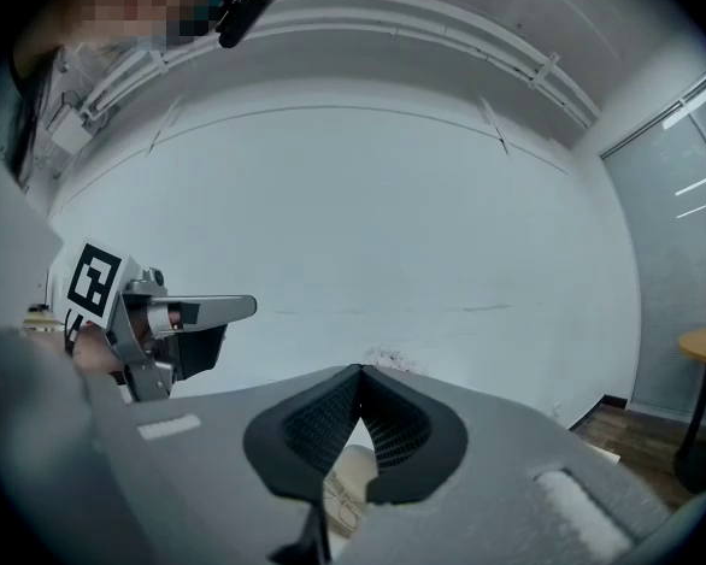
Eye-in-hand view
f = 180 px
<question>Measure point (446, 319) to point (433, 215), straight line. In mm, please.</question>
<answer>435 mm or so.</answer>
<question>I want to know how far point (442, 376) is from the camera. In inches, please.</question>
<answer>It's 24.0 in away.</answer>
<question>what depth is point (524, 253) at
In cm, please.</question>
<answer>The depth is 68.9 cm.</answer>
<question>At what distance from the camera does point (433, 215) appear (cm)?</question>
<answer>It's roughly 70.1 cm from the lens.</answer>
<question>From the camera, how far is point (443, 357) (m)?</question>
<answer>Looks like 0.622 m.</answer>
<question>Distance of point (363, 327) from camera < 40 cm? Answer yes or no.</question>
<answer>No</answer>
